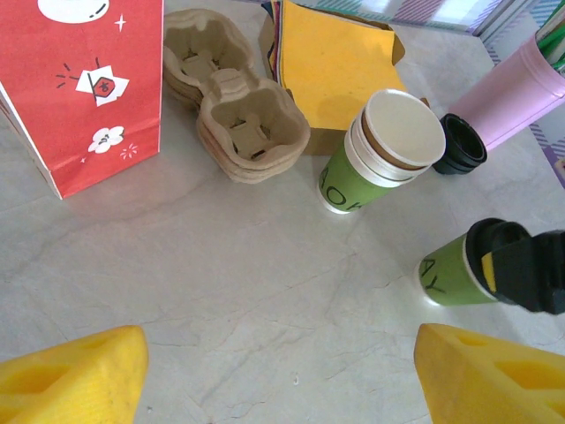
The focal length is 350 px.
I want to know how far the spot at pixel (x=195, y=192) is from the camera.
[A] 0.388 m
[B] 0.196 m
A

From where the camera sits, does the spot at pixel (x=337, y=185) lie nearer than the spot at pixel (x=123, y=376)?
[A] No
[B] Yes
A

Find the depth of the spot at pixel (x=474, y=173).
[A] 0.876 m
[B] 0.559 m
B

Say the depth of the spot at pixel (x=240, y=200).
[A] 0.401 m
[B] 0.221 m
A

